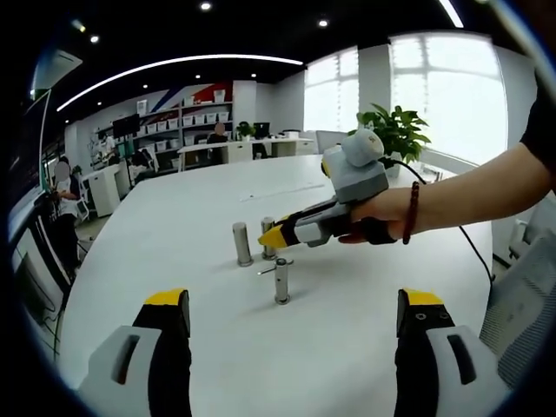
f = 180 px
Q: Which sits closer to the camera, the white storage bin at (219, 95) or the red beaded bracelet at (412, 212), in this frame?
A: The red beaded bracelet.
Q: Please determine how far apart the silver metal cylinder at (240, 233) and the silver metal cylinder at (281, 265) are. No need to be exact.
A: 89 millimetres.
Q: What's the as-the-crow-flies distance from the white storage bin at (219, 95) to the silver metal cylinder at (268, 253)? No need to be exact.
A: 5577 millimetres.
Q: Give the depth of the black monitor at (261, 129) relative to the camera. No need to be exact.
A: 3582 millimetres.
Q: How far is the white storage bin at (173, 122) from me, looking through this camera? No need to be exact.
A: 3863 millimetres.
